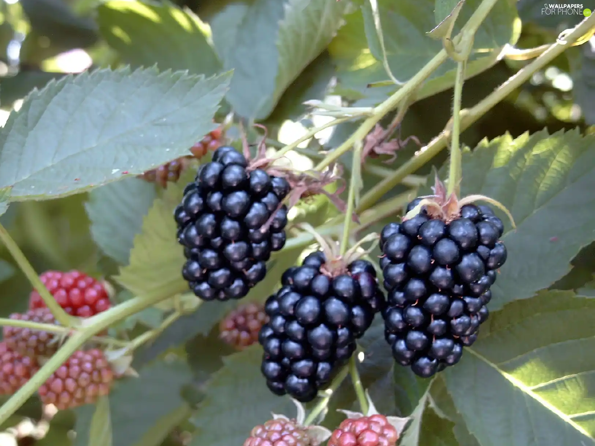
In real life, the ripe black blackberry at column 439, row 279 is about 27 mm long.
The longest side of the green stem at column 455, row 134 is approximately 20 mm.
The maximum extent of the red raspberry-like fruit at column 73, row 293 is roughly 16 mm.
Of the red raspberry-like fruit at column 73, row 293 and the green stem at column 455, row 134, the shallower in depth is the green stem.
